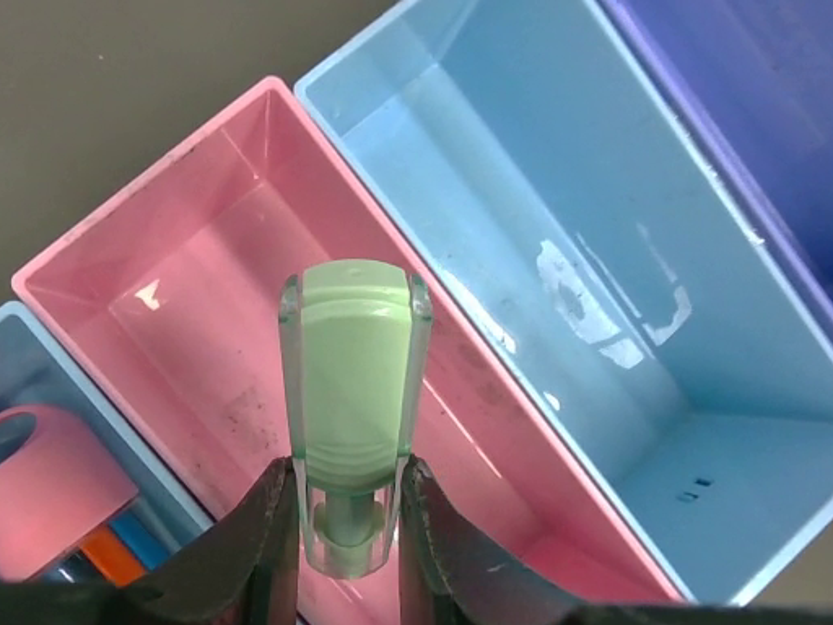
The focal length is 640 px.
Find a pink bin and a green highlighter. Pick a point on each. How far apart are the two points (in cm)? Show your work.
Pink bin: pixel (183, 326), depth ≈ 20.6 cm
Green highlighter: pixel (353, 383), depth ≈ 11.5 cm
Gap across the image ≈ 5.7 cm
Depth gap = 20.6 - 11.5 = 9.1 cm
Straight-line distance = √(gap across the image² + depth gap²) = √(5.7² + 9.1²) = 10.7 cm
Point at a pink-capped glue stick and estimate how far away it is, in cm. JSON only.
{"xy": [30, 497], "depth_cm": 16.2}
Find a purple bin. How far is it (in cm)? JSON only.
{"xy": [776, 114], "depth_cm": 21.4}
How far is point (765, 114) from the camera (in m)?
0.217
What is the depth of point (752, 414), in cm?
20.8
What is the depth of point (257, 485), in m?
0.124
